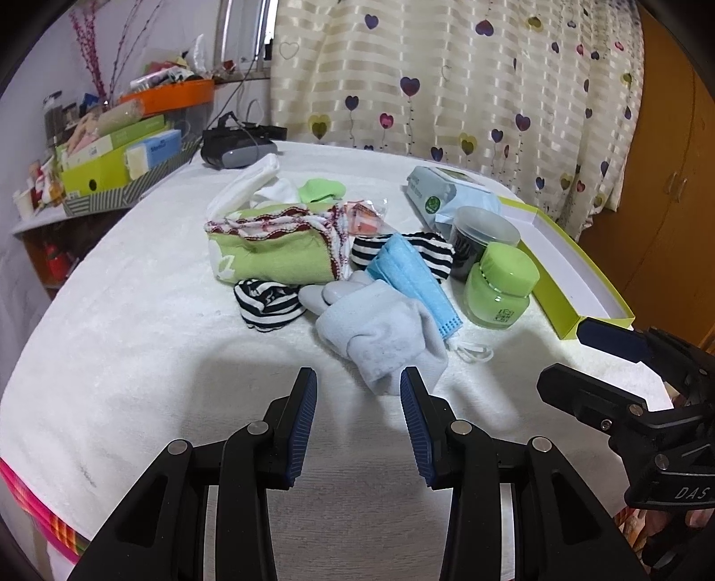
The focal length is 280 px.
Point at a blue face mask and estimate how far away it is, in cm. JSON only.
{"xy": [412, 278], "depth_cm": 18.8}
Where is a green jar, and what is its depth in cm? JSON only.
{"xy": [501, 285], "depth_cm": 18.7}
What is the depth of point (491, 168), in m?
0.764
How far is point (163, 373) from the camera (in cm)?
14.5
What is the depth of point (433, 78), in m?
0.555
